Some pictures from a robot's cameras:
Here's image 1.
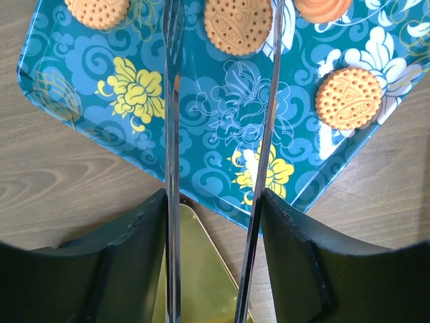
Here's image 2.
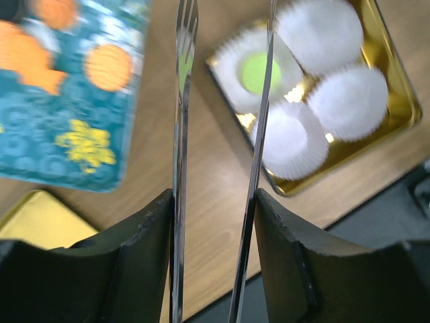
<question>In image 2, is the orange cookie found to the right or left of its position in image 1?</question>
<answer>left</answer>
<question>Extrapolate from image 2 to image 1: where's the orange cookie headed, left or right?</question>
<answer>right</answer>
